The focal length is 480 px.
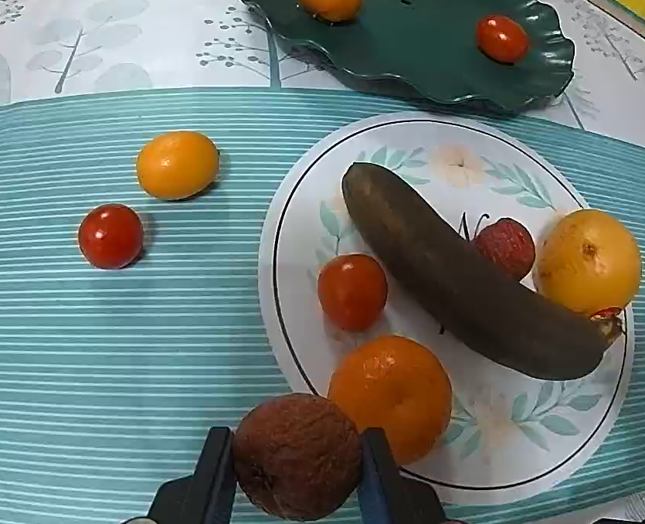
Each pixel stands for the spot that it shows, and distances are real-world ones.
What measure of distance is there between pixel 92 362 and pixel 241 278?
7.2cm

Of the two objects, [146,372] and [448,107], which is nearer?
[146,372]

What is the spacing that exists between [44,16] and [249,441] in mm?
332

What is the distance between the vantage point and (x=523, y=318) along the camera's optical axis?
0.177 meters

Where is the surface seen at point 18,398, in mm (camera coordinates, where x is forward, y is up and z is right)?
(161, -53, -125)

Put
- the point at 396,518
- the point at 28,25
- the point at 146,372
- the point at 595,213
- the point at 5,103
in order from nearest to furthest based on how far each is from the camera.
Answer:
the point at 396,518, the point at 146,372, the point at 595,213, the point at 5,103, the point at 28,25

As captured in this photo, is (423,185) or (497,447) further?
(423,185)

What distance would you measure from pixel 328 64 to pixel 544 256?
163mm

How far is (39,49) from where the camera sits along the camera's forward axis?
9.89 inches

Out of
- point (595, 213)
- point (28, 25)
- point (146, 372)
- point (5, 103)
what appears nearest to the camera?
point (146, 372)

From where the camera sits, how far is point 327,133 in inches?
9.56

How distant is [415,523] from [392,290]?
0.444 ft

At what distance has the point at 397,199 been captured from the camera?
19.5 cm

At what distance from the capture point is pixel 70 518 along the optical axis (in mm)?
144

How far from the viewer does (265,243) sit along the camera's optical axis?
209mm

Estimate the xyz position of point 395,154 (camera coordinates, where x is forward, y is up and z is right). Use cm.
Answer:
(24.4, 5.6, 3.9)

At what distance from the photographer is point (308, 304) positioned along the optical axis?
199mm

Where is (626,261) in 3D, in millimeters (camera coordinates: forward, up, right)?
(184, 5, 138)

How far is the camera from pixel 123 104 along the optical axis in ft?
0.770

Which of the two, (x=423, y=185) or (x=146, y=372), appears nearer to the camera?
(x=146, y=372)

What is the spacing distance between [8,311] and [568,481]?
0.873ft

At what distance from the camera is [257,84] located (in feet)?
0.830

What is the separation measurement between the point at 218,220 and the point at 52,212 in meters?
0.082
